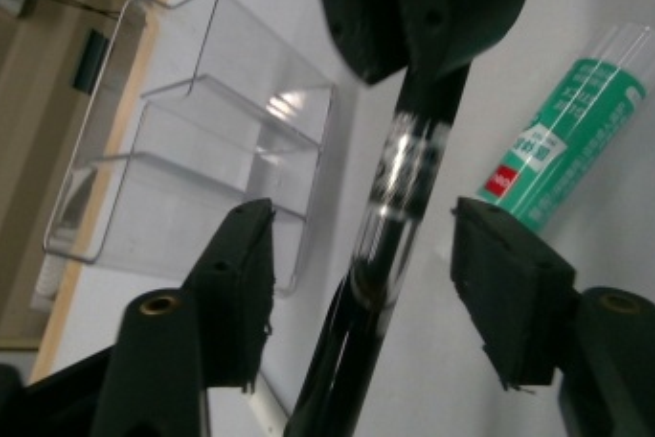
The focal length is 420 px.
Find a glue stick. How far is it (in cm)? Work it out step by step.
Pixel: (615, 73)
Endpoints: (549, 98), (606, 143)
Apparent size = √((606 - 549)² + (143 - 98)²) = 73 px
Real size ≈ 2.3 cm
Distance = focal length · real size / apparent size = 420 · 2.3 / 73 = 13.2 cm
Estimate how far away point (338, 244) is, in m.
0.209
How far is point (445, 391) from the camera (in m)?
0.157
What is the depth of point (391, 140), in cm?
8.2
